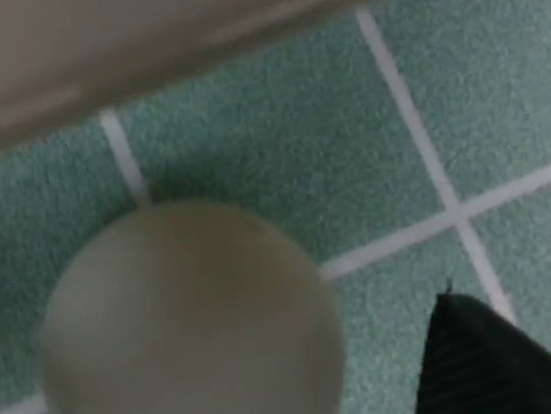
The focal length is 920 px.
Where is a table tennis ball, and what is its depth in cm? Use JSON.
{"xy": [191, 337], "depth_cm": 11.5}
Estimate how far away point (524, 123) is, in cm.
16.3
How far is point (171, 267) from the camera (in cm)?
11.6
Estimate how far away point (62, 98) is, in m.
0.060
